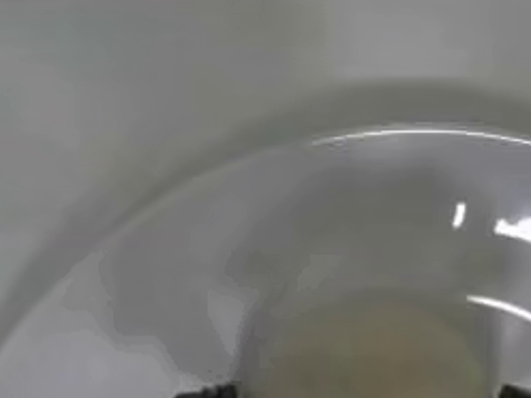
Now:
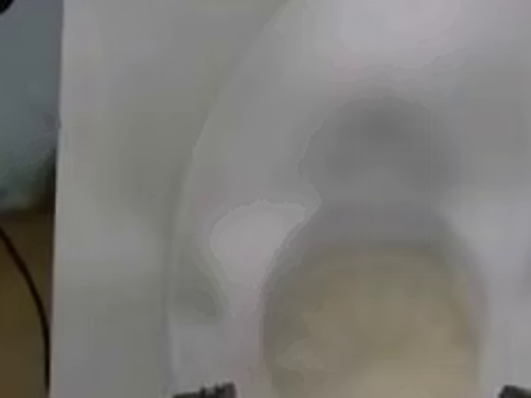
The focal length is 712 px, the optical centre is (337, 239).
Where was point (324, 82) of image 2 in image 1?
[124, 352]
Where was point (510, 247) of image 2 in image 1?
out of view
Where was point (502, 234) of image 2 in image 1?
out of view
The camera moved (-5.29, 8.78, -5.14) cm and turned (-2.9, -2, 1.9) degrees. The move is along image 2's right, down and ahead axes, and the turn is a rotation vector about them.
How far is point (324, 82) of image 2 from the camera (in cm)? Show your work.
Same point in image 1: (124, 352)
Lens distortion: small
With the camera's turn undone = (124, 352) rotated by (2.9, 2, -1.9) degrees = (155, 321)
Disparity in y = 321 - 82 = 239 px
Pixels from centre = 321 - 239 = 82 px
Depth = (focal length * move down - pixels from centre * move ahead) / disparity = (712 * 8.78 - 82 * (-5.14)) / 239 = (6251.36 - (-421.48)) / 239 = 6672.84 / 239 = 27.9 cm
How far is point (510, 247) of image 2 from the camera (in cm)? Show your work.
Same point in image 1: out of view, so can't triangulate
Depth by eye: about 28.5 cm
